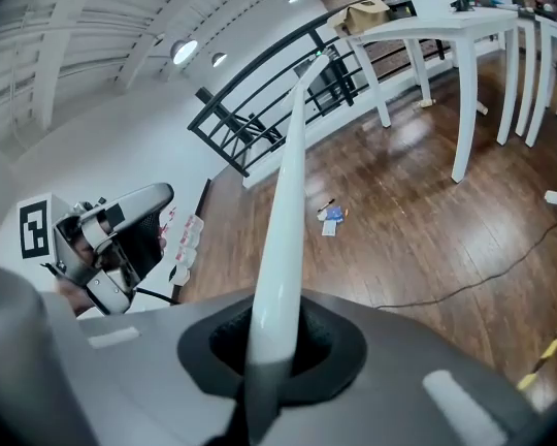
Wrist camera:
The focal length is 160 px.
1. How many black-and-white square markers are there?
There is one black-and-white square marker.
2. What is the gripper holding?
A long white rod-like object
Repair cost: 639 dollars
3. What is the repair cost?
639 dollars
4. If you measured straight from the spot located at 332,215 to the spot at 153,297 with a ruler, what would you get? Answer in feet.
7.1
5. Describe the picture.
A tilted wide-angle view from a gripper shows a room with a dark wooden floor, white tables, a black railing and another handheld device on the left.
